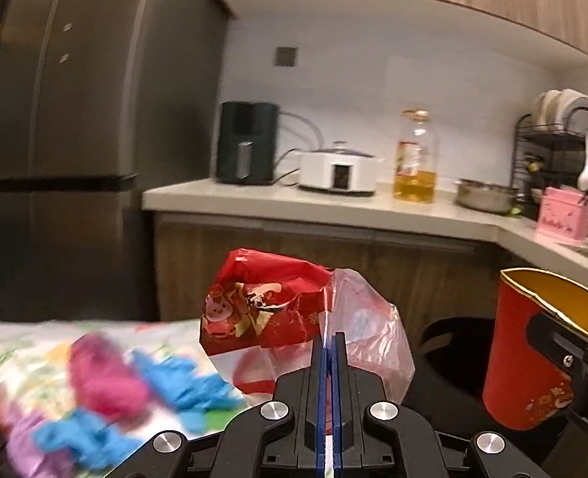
Along the viewing direction, how far away is the crumpled red plastic bag at (x=300, y=324)?
13.6 centimetres
Estimate, in the real 3D scene, the distance from the crumpled red plastic bag at (x=300, y=324) to the surface at (x=425, y=72).
145.0 centimetres
How far apart are the surface at (x=422, y=189) and the surface at (x=438, y=83) in real space, point to point?
52.7 centimetres
Where along the depth axis is the surface at (x=221, y=413), counting from the camera?
32.1 centimetres
camera to the surface at (x=425, y=72) distance pls
125.5 centimetres
